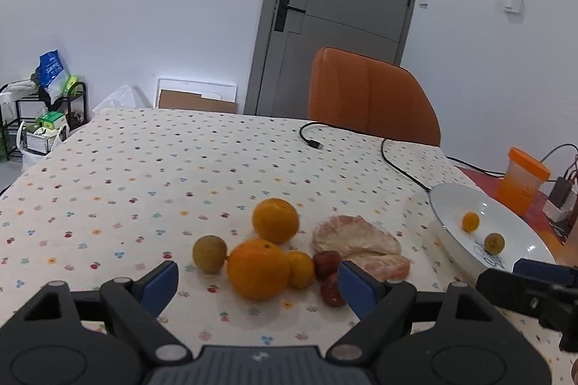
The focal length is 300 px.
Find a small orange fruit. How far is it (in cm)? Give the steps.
Pixel: (274, 218)
Edges: (265, 200), (286, 241)
Apparent span = √((286 - 265)² + (241 - 200)²) = 46 px
True span ≈ 3.8 cm
Distance = focal length × true span / apparent span = 300 × 3.8 / 46 = 24.8 cm
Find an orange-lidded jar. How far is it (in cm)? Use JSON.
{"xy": [518, 191], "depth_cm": 40.5}
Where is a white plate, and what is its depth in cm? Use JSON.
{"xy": [451, 200], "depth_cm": 33.5}
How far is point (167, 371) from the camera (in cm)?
5.2
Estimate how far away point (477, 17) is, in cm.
90.4
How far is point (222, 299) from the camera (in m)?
0.19
